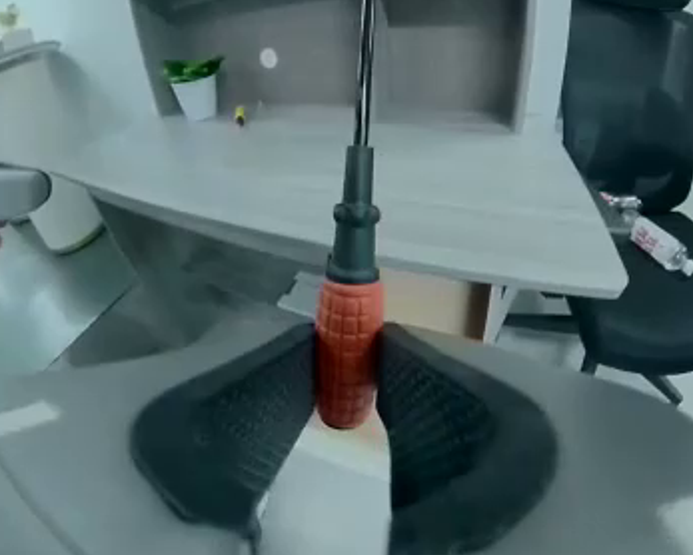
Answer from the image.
(1) Need the closer of the surface at x=298, y=300 and the screwdriver at x=344, y=326 to the camera.
Solution: screwdriver at x=344, y=326
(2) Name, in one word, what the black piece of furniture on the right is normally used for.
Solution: Sitting
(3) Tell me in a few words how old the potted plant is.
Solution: Can't tell from the photo.
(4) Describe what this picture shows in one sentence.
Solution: A gripper with two black fingers holds a screwdriver with a red and black handle in front of a pale desk with a small potted plant on it, with a black chair holding plastic bottles to the right.
